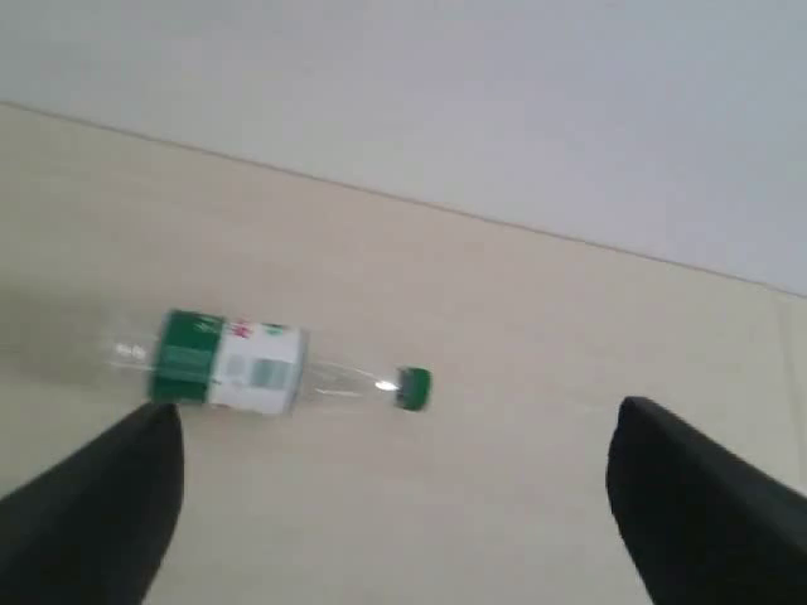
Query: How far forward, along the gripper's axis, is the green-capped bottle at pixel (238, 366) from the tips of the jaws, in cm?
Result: It's 25.8 cm.
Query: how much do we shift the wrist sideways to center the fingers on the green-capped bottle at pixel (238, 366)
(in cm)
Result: 10.2 cm left to line up with the green-capped bottle at pixel (238, 366).
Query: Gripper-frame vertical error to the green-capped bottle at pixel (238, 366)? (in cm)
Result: The up/down offset of the green-capped bottle at pixel (238, 366) from the tool axis, in the gripper's own frame, is 12.3 cm down.
